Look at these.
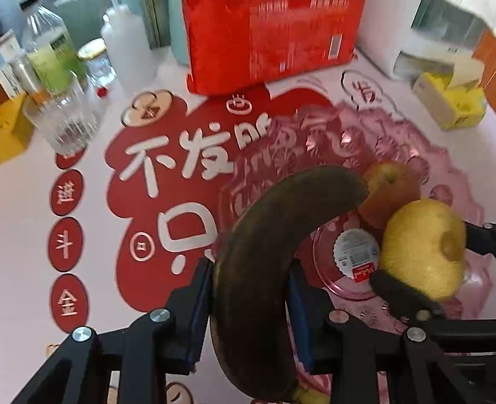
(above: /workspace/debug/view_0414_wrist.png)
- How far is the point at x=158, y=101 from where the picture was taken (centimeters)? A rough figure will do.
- Approx. 33 centimetres.
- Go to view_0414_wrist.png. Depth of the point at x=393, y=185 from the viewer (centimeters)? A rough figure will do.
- Approx. 21 centimetres.
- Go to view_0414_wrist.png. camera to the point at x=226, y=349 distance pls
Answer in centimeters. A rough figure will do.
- Approx. 9 centimetres.
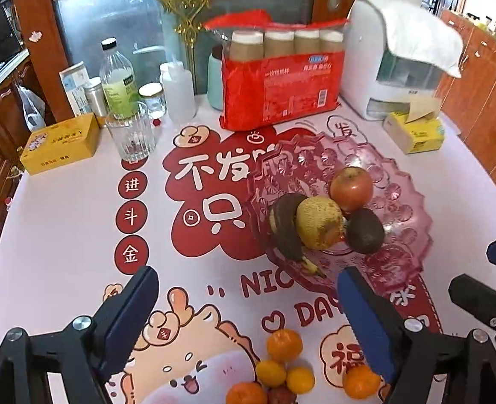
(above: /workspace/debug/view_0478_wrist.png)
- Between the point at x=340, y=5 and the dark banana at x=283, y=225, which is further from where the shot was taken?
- The point at x=340, y=5.
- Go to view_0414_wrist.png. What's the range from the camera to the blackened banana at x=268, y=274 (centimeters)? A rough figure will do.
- Approx. 10 centimetres.
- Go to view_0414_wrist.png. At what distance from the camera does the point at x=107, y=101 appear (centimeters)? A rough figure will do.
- Approx. 33 centimetres.
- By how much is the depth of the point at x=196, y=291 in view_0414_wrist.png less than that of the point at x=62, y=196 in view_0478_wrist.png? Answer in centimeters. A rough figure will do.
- 31 centimetres.
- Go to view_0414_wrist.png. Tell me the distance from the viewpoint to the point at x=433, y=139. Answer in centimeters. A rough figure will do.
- Approx. 33 centimetres.
